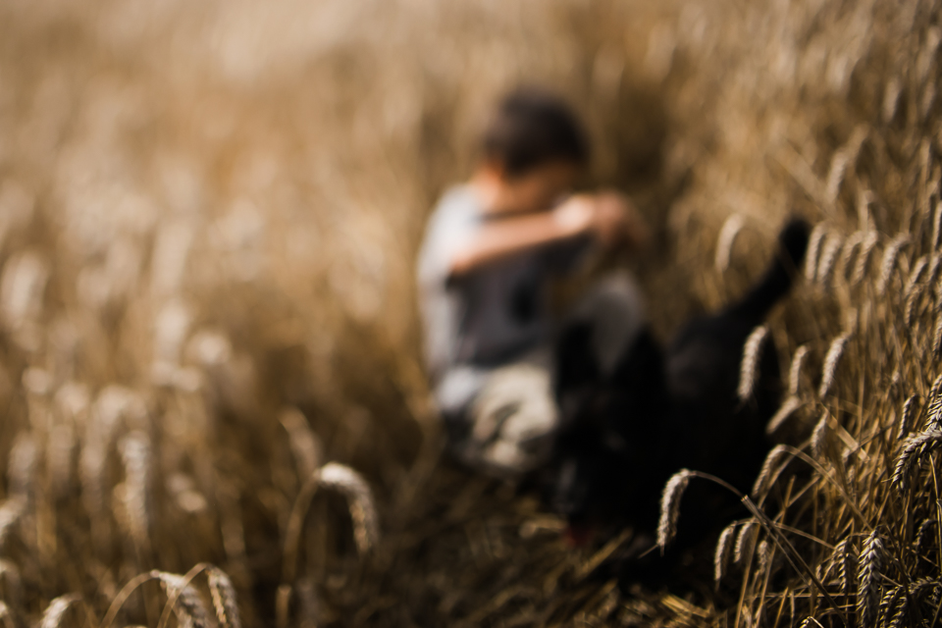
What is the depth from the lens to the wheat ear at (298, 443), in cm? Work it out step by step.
Edge pixels: (288, 407), (312, 474)
True size across the line of sight ≈ 14.7 cm
Apparent size = √((312 − 288)² + (474 − 407)²) = 71 px
Focal length ≈ 510 px
Distance from the camera = focal length × true size ÷ apparent size = 510 × 14.7 ÷ 71 = 105.6 cm
